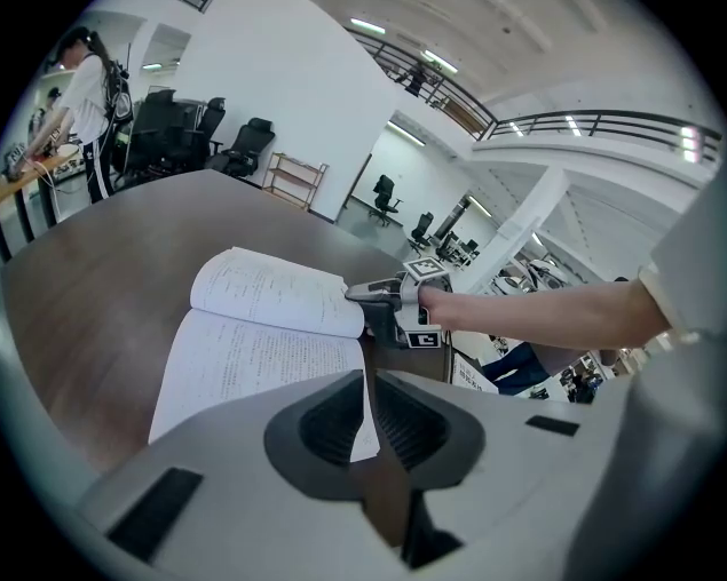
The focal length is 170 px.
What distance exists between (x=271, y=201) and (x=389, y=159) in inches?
198.76

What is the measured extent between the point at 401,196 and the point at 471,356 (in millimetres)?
5331

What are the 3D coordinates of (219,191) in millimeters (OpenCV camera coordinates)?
(-480, -326, 425)

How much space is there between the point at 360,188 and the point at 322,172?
2.957 meters

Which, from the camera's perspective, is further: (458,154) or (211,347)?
(458,154)

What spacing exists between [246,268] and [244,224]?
9.08 inches

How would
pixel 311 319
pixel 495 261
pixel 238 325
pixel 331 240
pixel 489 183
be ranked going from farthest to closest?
1. pixel 489 183
2. pixel 495 261
3. pixel 331 240
4. pixel 311 319
5. pixel 238 325

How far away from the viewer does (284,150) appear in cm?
189.6

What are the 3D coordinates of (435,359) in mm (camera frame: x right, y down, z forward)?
(177, 171, 390)

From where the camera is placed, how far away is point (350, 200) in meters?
4.662

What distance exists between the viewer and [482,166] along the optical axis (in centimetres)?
280.7

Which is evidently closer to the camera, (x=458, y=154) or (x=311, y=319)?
(x=311, y=319)

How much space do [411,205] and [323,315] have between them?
18.287 ft

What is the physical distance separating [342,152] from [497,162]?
2.774 metres

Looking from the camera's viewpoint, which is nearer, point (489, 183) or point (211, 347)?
point (211, 347)

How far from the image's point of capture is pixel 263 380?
0.183m

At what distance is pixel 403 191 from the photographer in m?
4.672

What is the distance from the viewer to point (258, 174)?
204.4cm

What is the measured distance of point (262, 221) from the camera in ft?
1.420

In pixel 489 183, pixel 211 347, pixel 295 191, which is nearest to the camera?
pixel 211 347

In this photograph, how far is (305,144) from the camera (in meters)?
1.884

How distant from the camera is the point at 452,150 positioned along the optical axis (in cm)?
299.3

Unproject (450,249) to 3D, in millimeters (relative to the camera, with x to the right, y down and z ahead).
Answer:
(2911, -1357, 5324)
